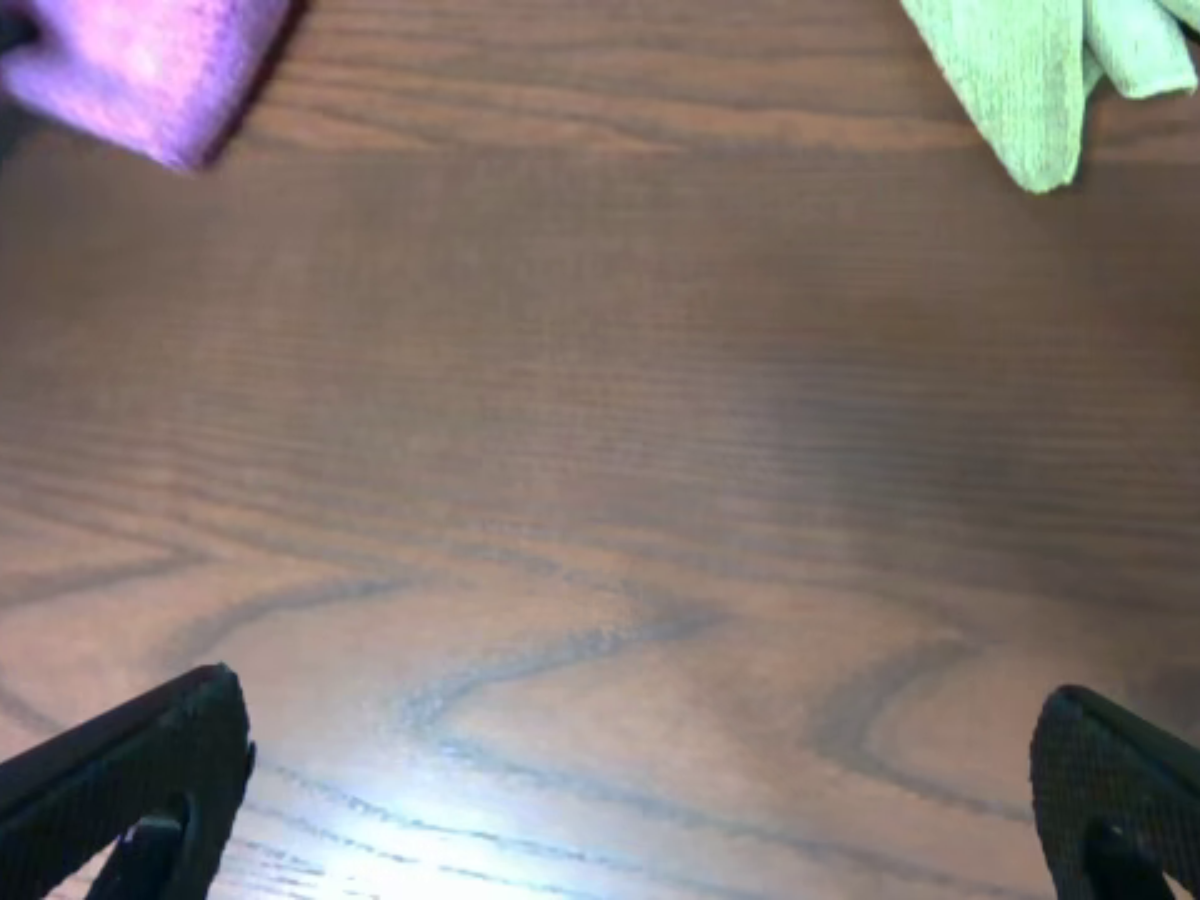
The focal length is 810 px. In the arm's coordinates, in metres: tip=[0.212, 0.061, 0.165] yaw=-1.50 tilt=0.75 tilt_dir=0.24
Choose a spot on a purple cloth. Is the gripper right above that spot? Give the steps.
Purple cloth: at (138, 71)
Going straight down, the gripper lands at: (722, 722)
Gap right in the picture ≈ -0.235 m
Gap up in the picture ≈ 0.258 m
Picture right, in the arm's axes = (cos(yaw), sin(yaw)) = (cos(-1.50), sin(-1.50)) = (0.071, -0.997)
Picture up, in the arm's axes = (-sin(yaw), cos(yaw)) = (0.997, 0.071)
Move = gap right × picture right + gap up × picture up = -0.235 × (0.071, -0.997) + 0.258 × (0.997, 0.071) = (0.241, 0.253) m
New position = tip + move = (0.212, 0.061) + (0.241, 0.253) = (0.453, 0.314) m
Length of the move = √(0.241² + 0.253²) = 0.349 m
Lined up (within 0.02 m)? 0.349 ≥ 0.02, so no
